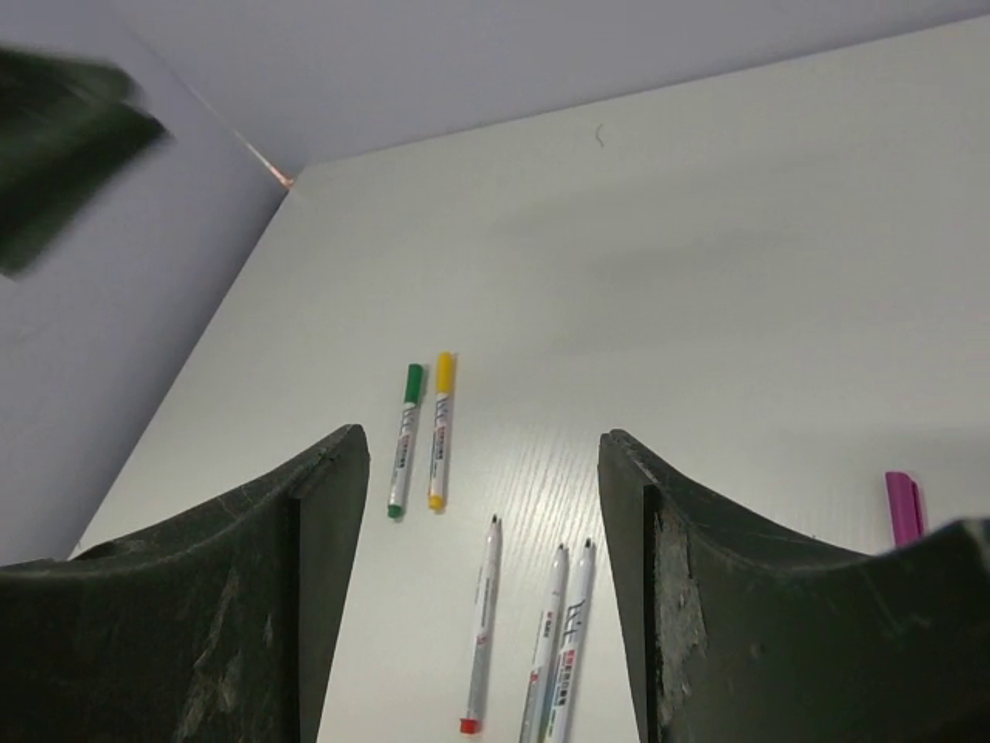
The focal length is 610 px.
Lateral alignment with the thin white pen at (579, 602): which direction should the gripper move?
=> right
From the camera's view, does the yellow cap at (444, 362) sit left or right of the gripper?
=> left
Which is it in the photo: is the yellow cap at (444, 362) up or down from the thin white pen at (579, 602)?
=> up
